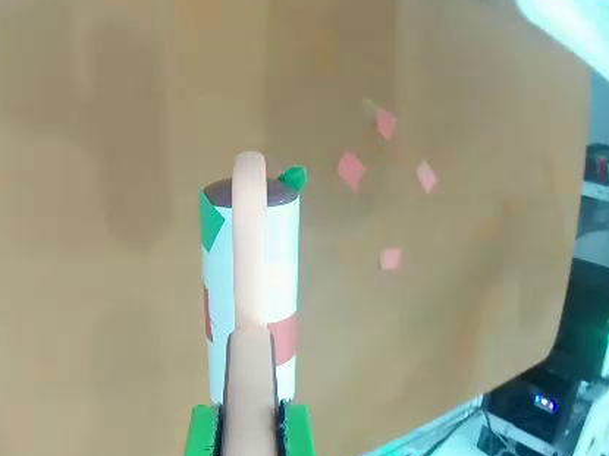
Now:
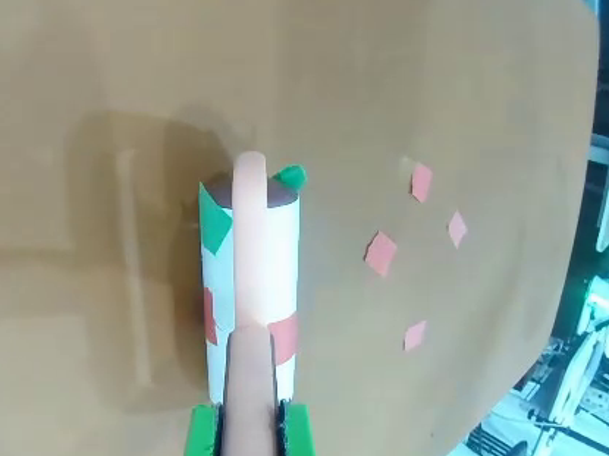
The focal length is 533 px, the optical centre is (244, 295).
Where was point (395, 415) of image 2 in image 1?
[376, 333]
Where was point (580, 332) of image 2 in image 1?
[604, 374]
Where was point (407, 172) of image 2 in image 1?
[371, 111]
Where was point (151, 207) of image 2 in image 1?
[177, 82]
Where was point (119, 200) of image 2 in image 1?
[158, 72]
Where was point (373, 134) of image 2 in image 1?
[340, 75]
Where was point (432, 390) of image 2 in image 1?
[415, 327]
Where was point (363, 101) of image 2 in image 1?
[330, 50]
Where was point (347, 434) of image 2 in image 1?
[327, 327]
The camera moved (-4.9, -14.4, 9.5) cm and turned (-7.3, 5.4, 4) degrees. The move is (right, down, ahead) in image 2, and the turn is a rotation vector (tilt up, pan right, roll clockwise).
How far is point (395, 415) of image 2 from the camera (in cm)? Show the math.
In image 1: (376, 333)
Lens distortion: too large to triangulate
Depth ≈ 45.1 cm
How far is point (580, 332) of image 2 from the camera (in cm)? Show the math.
In image 1: (604, 374)
Lens distortion: too large to triangulate
Depth ≈ 161.1 cm
